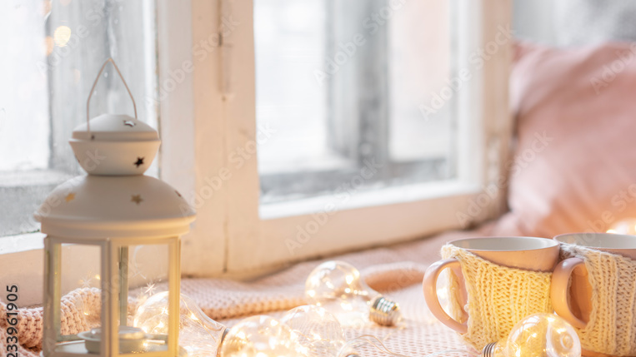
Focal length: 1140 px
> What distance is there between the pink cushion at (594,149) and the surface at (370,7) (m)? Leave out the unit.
0.385
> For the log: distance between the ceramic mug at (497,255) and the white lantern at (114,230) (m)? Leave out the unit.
0.296
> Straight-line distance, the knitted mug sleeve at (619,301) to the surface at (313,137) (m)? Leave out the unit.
0.763
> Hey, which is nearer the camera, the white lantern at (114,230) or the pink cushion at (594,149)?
white lantern
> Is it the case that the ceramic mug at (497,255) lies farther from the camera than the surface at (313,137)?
nope
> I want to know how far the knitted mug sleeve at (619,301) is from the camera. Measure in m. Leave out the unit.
0.923
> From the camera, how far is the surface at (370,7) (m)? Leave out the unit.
1.599
